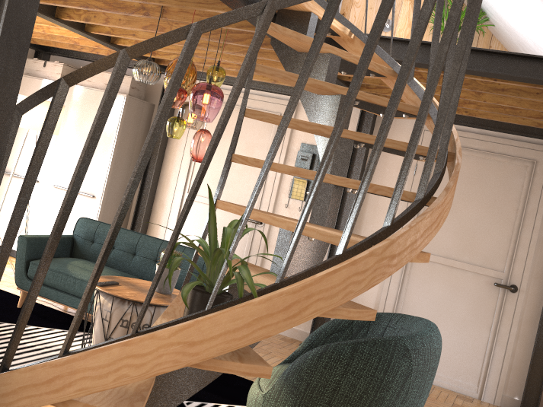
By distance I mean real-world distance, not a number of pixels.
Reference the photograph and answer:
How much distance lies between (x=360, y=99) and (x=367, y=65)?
1.09 meters

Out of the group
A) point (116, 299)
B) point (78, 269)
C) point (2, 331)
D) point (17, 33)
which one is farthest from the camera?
point (78, 269)

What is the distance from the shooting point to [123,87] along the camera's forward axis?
7014 mm

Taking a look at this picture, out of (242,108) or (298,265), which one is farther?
(242,108)

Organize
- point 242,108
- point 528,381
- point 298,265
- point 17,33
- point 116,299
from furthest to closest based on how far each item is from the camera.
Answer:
point 528,381 → point 116,299 → point 242,108 → point 298,265 → point 17,33

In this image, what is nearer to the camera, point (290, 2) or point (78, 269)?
point (290, 2)

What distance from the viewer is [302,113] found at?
6803mm

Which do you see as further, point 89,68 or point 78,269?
point 78,269

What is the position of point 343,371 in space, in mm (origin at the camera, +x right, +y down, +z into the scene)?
(322, 758, 3101)

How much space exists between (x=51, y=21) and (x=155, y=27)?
1035 millimetres

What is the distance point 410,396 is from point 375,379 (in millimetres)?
208

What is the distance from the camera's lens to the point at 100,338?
13.4 feet

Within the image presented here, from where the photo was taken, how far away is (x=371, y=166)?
2413 mm

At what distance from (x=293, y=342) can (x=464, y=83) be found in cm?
310

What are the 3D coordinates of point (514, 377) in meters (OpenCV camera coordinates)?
(2.10, 1.51, 5.99)

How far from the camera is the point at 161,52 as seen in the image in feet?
21.0

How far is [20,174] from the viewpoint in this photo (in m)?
7.34

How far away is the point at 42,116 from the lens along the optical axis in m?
5.80

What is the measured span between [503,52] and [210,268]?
7.91ft

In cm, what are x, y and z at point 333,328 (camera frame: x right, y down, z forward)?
(35, 71, 390)

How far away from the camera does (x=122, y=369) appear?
2147 millimetres

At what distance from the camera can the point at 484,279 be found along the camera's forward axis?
6.10 meters

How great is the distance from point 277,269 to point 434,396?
3.56 m
